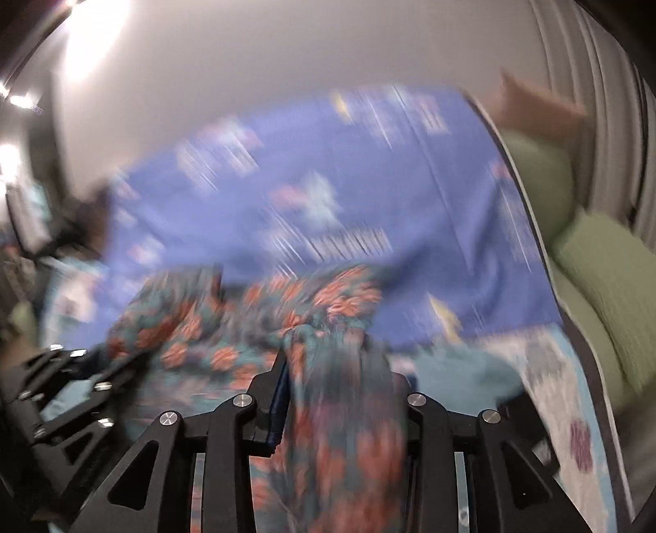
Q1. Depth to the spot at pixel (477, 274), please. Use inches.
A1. 18.5 inches

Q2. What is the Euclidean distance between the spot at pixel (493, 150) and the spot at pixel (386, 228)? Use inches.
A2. 17.5 inches

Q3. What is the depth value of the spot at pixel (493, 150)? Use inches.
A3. 21.4 inches

